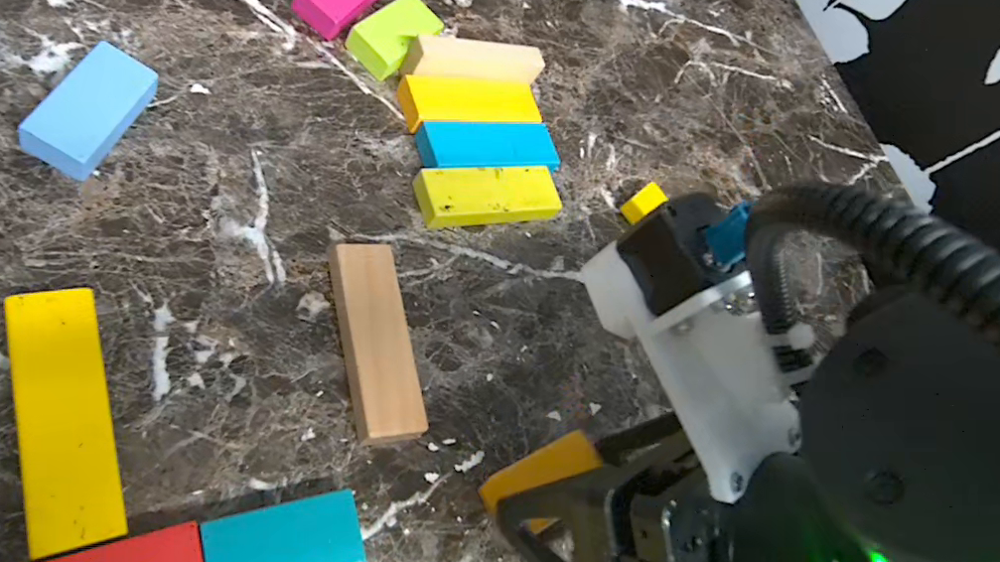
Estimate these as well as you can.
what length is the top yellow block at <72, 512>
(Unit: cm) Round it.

9 centimetres

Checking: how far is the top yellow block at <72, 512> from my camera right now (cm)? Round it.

23 centimetres

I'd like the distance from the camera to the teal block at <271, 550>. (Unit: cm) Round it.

25 centimetres

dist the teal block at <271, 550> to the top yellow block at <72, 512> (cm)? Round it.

7 centimetres

